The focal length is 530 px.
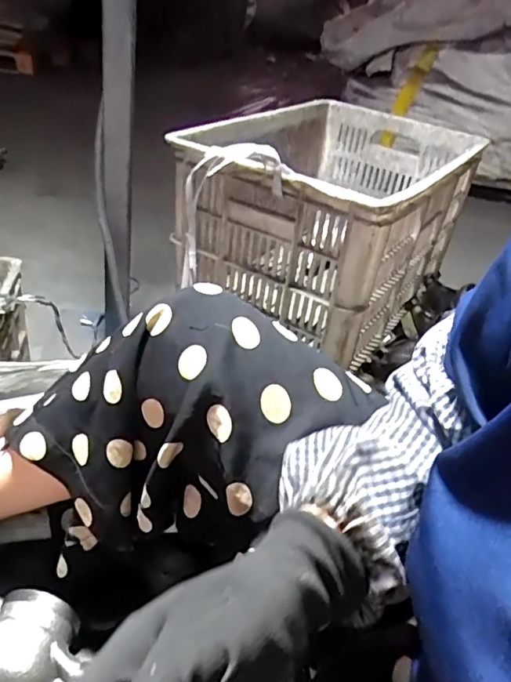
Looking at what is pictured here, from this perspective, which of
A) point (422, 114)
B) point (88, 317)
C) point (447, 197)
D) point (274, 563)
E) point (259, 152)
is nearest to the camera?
point (274, 563)

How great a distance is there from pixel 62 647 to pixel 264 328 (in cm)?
35.4

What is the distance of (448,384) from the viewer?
336 mm

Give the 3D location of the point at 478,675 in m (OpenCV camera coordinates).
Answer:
(0.087, 0.131, 0.208)

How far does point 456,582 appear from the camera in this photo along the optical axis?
0.225 m

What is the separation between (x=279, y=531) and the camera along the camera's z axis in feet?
0.951

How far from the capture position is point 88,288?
1.581m

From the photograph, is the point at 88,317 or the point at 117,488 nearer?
the point at 117,488

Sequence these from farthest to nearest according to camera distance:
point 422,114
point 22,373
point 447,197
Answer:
point 422,114, point 447,197, point 22,373

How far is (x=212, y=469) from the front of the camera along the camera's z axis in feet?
1.364

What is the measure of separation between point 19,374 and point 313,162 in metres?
0.704

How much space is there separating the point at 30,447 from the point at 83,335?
843mm

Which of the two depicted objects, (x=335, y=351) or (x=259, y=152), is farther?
(x=335, y=351)

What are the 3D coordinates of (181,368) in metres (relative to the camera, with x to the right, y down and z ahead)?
(-0.056, 0.020, 0.400)

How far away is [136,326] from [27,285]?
1.213 meters

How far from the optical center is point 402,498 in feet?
0.997

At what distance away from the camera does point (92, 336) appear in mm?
1296

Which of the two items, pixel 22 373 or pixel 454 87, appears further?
pixel 454 87

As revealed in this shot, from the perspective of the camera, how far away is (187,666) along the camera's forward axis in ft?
0.732

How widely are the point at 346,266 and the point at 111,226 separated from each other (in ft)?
1.758

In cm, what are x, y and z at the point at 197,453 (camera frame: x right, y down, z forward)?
(-4.5, 8.6, 40.8)

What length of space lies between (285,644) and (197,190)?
0.559 metres

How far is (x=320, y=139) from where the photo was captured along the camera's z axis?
40.20 inches
